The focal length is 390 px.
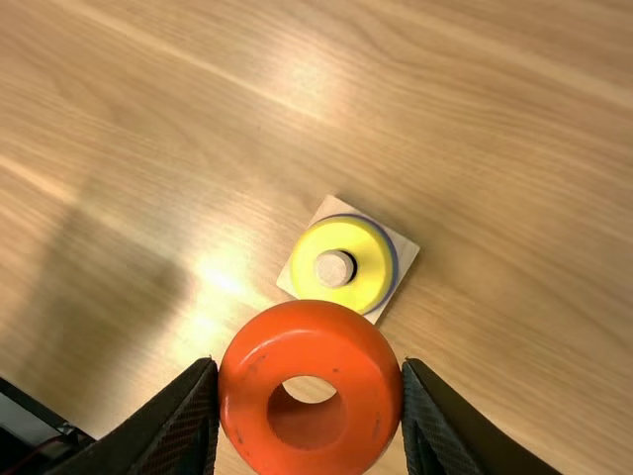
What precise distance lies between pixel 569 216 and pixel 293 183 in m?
0.221

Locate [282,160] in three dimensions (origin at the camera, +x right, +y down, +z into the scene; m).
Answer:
(-0.024, -0.067, 0.329)

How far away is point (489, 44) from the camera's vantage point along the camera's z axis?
310 millimetres

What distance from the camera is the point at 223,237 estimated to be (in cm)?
33.3

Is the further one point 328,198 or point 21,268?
point 21,268

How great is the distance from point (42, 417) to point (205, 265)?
24.2cm

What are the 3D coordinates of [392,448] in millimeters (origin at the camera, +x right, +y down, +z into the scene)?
(66, 170, 308)

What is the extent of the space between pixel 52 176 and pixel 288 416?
36.8 cm

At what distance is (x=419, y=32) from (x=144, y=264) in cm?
31.0

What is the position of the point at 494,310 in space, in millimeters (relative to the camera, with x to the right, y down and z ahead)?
(145, 56, 302)

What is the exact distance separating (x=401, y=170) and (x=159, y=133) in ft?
0.708

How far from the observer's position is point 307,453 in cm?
8.5

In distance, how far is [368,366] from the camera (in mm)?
82

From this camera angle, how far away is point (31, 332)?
35.3cm

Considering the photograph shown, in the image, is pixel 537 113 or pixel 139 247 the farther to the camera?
pixel 139 247

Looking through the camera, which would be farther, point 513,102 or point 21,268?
point 21,268

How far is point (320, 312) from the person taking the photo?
8.7 centimetres

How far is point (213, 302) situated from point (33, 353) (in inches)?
7.14

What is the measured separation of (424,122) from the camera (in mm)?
315

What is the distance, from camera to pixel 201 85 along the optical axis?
0.342m

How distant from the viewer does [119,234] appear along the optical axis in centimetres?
34.5
